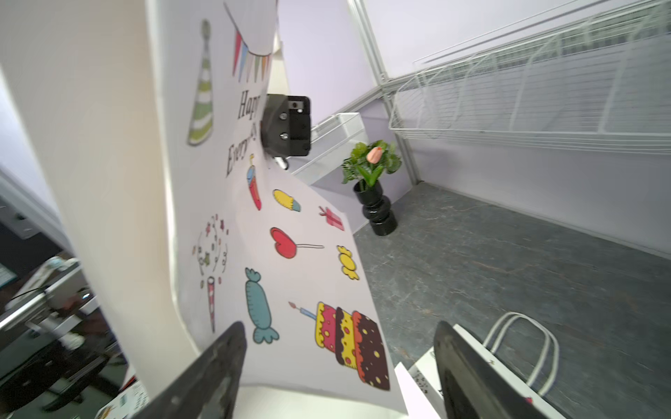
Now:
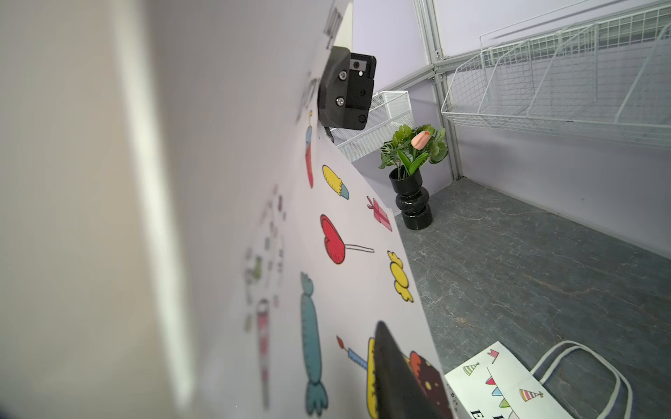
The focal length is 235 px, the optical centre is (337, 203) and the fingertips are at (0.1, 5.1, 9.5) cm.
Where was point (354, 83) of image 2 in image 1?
[294, 120]
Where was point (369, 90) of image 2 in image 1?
[307, 124]
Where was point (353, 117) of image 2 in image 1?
[298, 146]
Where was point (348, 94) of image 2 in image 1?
[291, 129]
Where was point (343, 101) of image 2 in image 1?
[287, 135]
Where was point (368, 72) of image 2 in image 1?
[305, 109]
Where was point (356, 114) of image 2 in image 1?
[301, 144]
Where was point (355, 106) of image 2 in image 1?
[298, 137]
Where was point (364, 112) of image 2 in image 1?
[307, 141]
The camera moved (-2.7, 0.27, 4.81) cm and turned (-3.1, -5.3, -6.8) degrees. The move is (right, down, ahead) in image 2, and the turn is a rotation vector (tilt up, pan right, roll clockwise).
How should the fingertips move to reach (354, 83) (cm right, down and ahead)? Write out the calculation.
Match in image 1: (294, 120)
Lens distortion: small
Corrected for the turn = (294, 120) rotated by (3.1, 5.3, 6.8) degrees = (326, 103)
Disparity in x = 326 - 354 = -28 px
Pixels from centre = 326 - 337 = -11 px
Depth = (focal length × move right - pixels from centre × move ahead) / disparity = (235 × (-2.7) - (-11) × 4.81) / (-28) = (-634.5 - (-52.91)) / (-28) = -581.59 / (-28) = 20.8 cm
Right of the camera ≈ 1.5 cm
Down from the camera ≈ -9.9 cm
From the fingertips = (right, down, depth) - fingertips = (1.5, -9.9, 20.8) - (0.1, 5.1, 9.5) = (1.4, -15.0, 11.3) cm
Between the fingers? no
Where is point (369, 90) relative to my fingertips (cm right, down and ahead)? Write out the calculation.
Match in image 1: (307, 124)
Lens distortion: small
Corrected for the turn = (307, 124) rotated by (3.1, 5.3, 6.8) degrees = (339, 108)
Disparity in x = 339 - 369 = -30 px
Pixels from centre = 339 - 337 = 2 px
Depth = (focal length × move right - pixels from centre × move ahead) / disparity = (235 × (-2.7) - 2 × 4.81) / (-30) = (-634.5 - 9.62) / (-30) = -644.12 / (-30) = 21.5 cm
Right of the camera ≈ 2.9 cm
Down from the camera ≈ -9.6 cm
From the fingertips = (right, down, depth) - fingertips = (2.9, -9.6, 21.5) - (0.1, 5.1, 9.5) = (2.8, -14.7, 12.0) cm
Between the fingers? no
